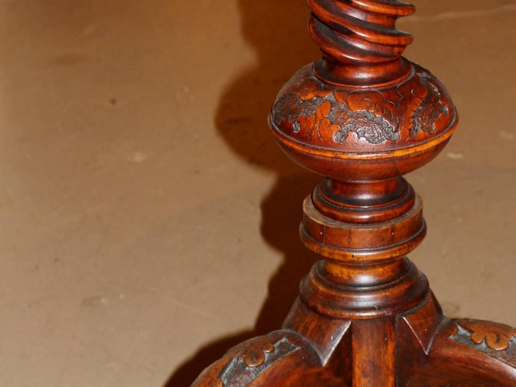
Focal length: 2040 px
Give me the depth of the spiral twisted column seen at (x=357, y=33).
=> 1.29 meters.
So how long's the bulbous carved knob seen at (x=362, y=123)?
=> 0.12 meters.
